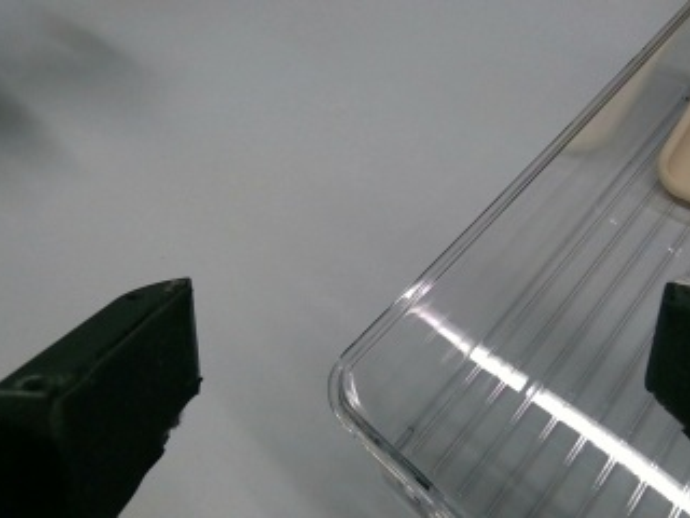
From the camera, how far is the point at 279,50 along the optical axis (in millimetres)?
316

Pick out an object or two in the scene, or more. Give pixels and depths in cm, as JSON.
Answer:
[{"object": "tray", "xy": [566, 357], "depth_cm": 16.6}]

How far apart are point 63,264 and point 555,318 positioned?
229 millimetres

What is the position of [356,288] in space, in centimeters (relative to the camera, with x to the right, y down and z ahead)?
(0.5, 1.2, 20.0)

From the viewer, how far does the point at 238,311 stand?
0.669ft

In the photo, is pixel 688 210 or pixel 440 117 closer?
pixel 688 210

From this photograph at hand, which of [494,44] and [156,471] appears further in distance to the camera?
[494,44]

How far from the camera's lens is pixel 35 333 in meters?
0.218

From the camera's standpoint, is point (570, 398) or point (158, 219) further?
point (158, 219)

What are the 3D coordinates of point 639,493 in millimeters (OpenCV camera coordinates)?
(90, 72, 137)

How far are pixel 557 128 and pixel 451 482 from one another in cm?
17.8

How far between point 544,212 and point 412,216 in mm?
59

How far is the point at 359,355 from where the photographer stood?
7.15 inches

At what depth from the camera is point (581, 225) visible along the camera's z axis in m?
0.196

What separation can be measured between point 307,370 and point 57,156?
0.218 m

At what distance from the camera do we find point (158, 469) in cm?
17.2

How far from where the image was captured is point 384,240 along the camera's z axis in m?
0.211

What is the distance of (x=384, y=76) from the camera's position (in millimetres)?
279
